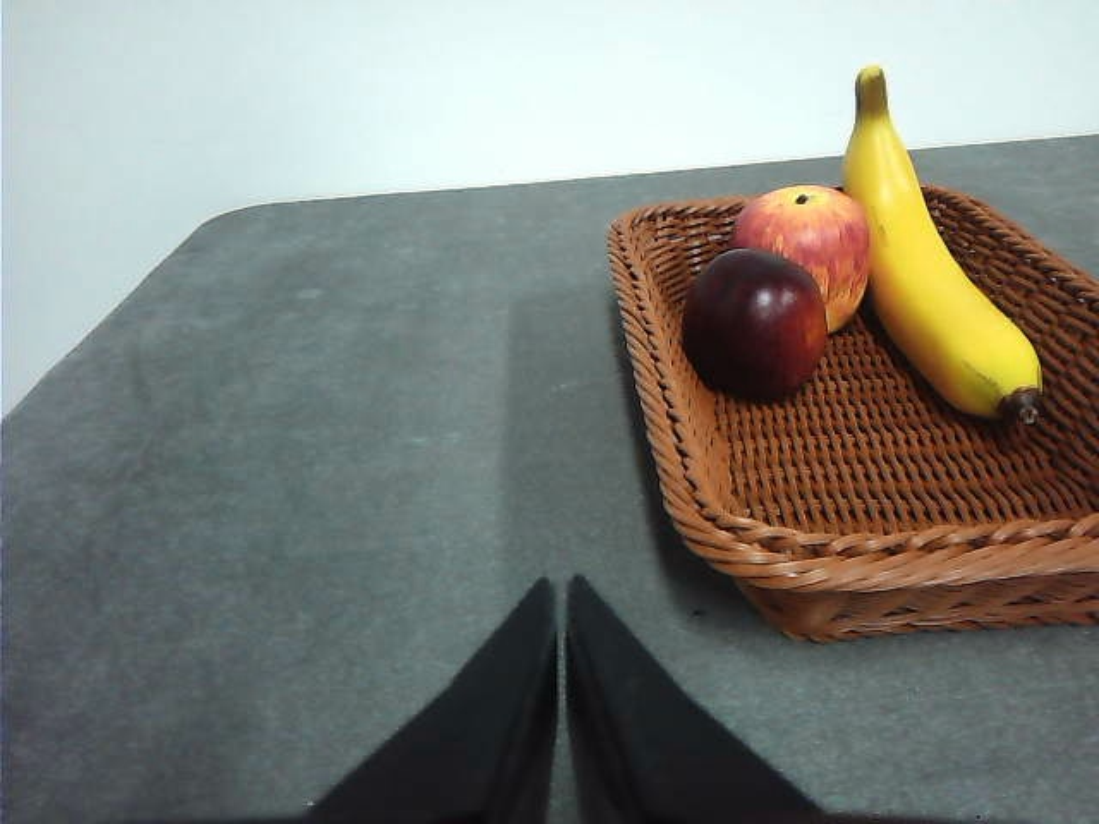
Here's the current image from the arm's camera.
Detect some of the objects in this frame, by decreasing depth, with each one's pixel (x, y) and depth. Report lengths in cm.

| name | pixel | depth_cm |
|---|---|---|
| red apple | [821, 229] | 36.4 |
| dark purple fruit | [754, 328] | 32.8 |
| yellow banana | [965, 347] | 31.9 |
| brown wicker basket | [859, 502] | 29.8 |

